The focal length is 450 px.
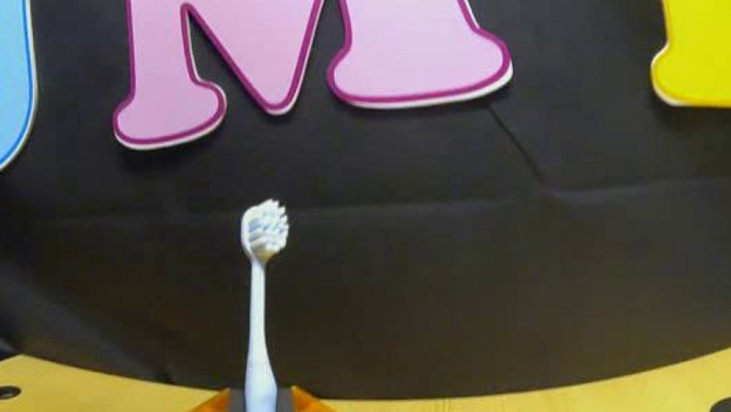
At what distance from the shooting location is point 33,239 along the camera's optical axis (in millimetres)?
438

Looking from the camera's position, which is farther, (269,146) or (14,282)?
(14,282)

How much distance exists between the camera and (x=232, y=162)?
0.376 metres

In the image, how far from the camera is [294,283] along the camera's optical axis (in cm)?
40.5

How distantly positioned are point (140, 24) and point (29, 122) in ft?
0.621

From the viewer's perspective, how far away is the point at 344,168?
368mm

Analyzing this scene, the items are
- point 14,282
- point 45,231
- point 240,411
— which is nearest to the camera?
point 240,411

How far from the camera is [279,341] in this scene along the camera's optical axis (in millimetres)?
433

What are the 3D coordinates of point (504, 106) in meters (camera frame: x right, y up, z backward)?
(0.117, 0.089, -0.344)

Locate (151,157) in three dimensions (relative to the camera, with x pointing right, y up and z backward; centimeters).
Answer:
(-20.0, 5.3, -38.1)

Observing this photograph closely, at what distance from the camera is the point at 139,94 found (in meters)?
0.362

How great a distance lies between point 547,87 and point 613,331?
0.876ft

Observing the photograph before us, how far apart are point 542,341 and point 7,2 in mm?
730

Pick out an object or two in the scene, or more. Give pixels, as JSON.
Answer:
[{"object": "white toothbrush", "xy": [262, 339]}]

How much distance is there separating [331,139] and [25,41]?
375 mm

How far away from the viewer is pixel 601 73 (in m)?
0.328

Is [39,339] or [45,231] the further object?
[39,339]

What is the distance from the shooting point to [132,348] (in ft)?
1.598
